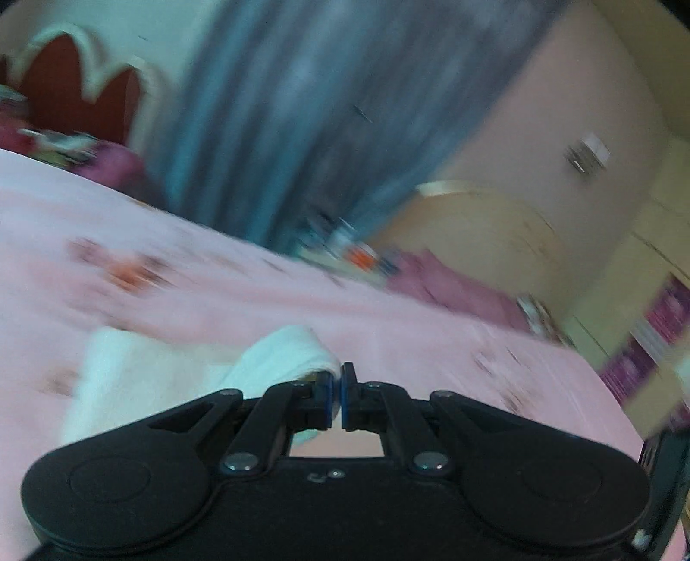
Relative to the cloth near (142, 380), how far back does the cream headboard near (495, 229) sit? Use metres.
around 1.526 m
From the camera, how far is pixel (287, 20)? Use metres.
around 0.984 m
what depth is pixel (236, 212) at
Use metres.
around 1.450 m
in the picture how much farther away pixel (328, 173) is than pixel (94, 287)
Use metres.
around 1.169 m
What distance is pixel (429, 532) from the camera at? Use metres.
around 0.041 m
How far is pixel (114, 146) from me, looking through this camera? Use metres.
around 1.105 m
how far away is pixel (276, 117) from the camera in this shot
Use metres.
around 1.241 m
